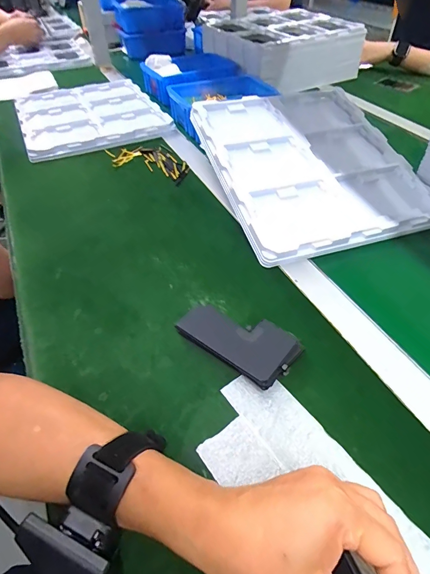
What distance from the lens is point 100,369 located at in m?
0.346

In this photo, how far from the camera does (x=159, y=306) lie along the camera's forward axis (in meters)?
0.404

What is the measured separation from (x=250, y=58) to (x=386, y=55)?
41.2cm

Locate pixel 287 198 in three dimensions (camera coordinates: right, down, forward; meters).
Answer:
(0.101, -0.122, 0.496)

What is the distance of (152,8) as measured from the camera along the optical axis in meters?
1.072

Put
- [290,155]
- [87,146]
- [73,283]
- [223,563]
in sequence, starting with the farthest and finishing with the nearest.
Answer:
1. [87,146]
2. [290,155]
3. [73,283]
4. [223,563]

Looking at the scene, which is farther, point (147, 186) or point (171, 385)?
point (147, 186)

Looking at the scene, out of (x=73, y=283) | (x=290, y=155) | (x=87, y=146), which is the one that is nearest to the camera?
(x=73, y=283)

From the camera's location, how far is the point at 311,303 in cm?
41.1

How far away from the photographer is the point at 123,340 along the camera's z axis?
373 mm

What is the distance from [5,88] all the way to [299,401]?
977mm

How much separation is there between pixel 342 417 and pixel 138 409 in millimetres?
181

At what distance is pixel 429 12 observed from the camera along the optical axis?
1.050 meters

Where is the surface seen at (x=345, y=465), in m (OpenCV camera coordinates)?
(0.105, 0.143, 0.289)

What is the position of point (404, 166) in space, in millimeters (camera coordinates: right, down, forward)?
(288, -183, 547)

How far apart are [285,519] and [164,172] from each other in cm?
53.6

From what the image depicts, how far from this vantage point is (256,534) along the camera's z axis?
0.193 meters

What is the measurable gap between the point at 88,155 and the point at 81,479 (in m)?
0.594

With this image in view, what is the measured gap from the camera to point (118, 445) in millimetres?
240

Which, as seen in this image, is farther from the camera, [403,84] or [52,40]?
[52,40]

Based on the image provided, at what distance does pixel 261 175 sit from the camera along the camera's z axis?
1.670ft

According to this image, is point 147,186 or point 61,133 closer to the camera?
point 147,186

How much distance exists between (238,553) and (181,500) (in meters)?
0.043
